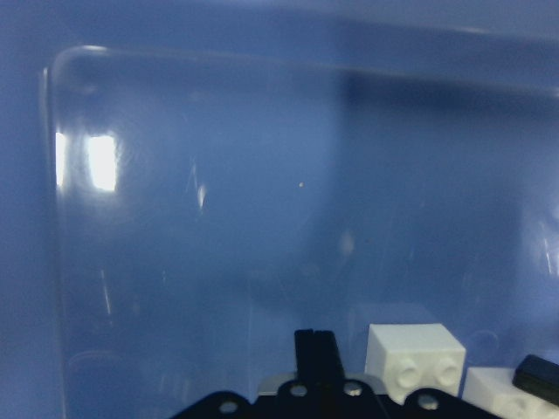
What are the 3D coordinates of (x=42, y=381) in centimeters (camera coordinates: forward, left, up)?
(14.4, 8.6, -6.1)

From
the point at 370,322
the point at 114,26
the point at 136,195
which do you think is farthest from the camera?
the point at 370,322

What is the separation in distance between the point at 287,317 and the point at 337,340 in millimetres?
24

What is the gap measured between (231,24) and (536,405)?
177mm

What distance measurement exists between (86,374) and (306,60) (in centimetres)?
14.4

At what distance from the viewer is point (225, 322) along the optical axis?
16.0 cm

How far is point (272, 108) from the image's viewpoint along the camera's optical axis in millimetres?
143

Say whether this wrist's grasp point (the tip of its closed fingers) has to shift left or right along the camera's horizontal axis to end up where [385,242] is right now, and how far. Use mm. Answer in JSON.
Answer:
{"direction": "right", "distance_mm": 29}

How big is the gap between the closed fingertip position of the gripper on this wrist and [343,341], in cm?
1.6

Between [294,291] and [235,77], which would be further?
[294,291]

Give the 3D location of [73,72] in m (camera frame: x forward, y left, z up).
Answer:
(0.131, 0.068, 0.045)

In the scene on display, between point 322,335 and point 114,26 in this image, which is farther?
point 322,335

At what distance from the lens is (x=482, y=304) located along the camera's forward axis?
173 mm

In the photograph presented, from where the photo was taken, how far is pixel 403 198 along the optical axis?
0.515 ft

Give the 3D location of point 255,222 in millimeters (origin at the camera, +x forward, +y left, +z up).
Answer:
(152, 10, -4)

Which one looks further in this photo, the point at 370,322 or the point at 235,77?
the point at 370,322

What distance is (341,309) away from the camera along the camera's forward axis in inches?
6.50

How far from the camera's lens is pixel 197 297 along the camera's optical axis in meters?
0.156

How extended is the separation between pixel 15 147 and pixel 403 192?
13.2cm

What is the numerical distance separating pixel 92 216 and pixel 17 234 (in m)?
0.024

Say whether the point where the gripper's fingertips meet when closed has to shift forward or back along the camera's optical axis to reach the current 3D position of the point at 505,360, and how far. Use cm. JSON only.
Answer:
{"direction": "forward", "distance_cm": 2.2}

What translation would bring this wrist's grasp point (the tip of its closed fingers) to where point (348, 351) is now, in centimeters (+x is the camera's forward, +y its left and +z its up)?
(1.0, -1.5, -0.2)

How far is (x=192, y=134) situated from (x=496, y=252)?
0.131 meters

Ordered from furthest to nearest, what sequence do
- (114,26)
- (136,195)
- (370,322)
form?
(370,322)
(136,195)
(114,26)

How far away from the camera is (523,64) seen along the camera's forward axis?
138 mm

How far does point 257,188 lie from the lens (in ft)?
0.488

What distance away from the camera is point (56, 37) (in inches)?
4.73
